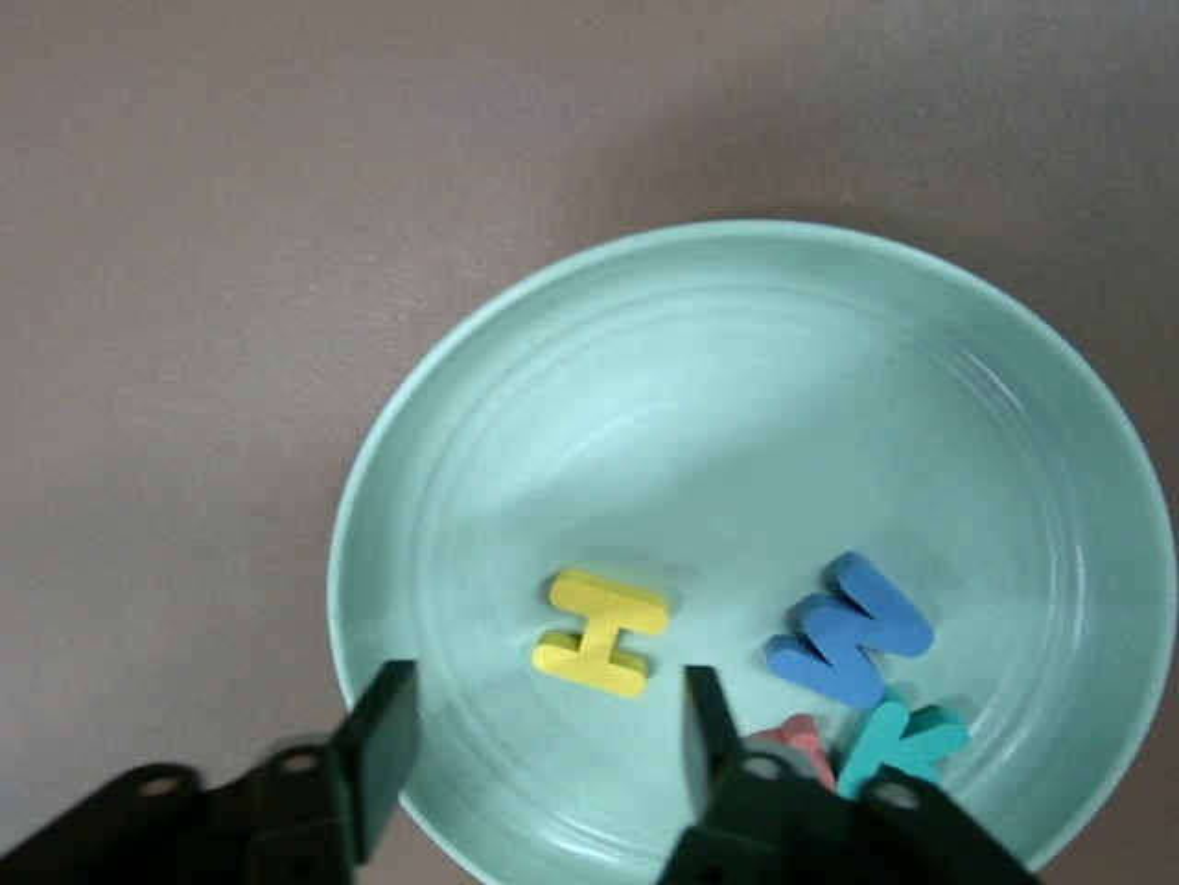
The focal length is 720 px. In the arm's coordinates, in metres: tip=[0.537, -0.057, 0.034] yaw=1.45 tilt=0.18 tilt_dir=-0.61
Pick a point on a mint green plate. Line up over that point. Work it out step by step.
Mint green plate: at (693, 413)
Going straight down, the gripper lands at: (567, 648)
Error right in the picture ≈ 0.033 m
Error up in the picture ≈ 0.065 m
Picture right, in the arm's axes = (cos(yaw), sin(yaw)) = (cos(1.45), sin(1.45)) = (0.121, 0.993)
Picture up, in the arm's axes = (-sin(yaw), cos(yaw)) = (-0.993, 0.121)
Move = error right · picture right + error up · picture up = 0.033 · (0.121, 0.993) + 0.065 · (-0.993, 0.121) = (-0.061, 0.041) m
Goal = tip + move = (0.537, -0.057) + (-0.061, 0.041) = (0.476, -0.016) m
Length of the move = √((-0.061)² + 0.041²) = 0.073 m
Already lined up (within 0.02 m)? 0.073 ≥ 0.02, so no
